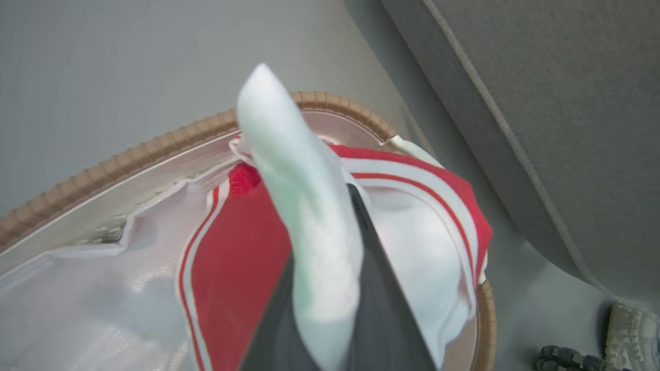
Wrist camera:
Under 20 inches from the camera, the point at (534,121)? Answer: Yes.
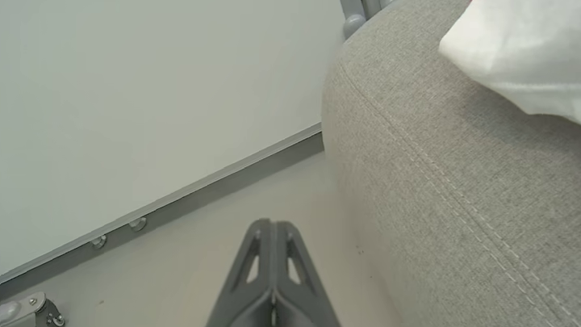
Under 10 inches from the camera, the point at (190,56)? Answer: No.
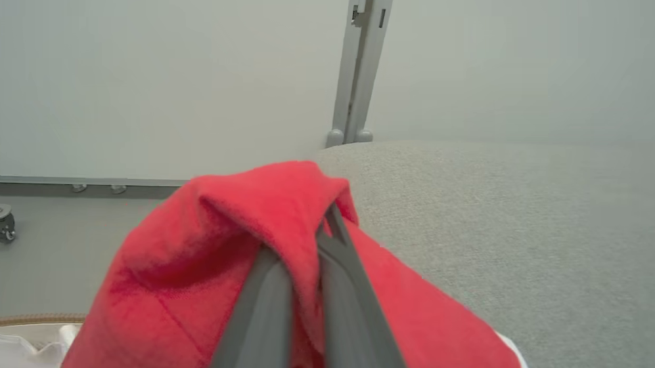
Under 10 inches from the camera, the point at (1,155)? Answer: No.
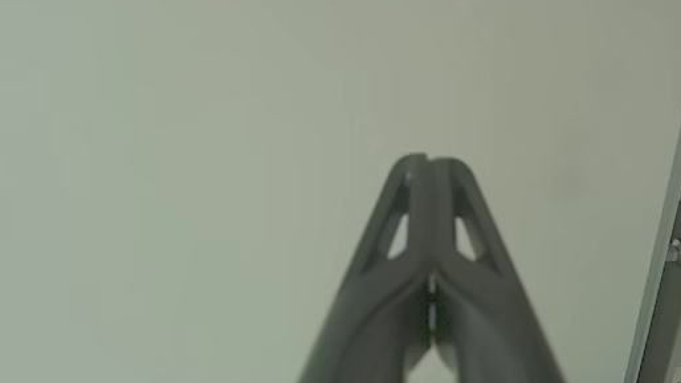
Under 10 inches from the camera, the point at (107,29)? Answer: No.
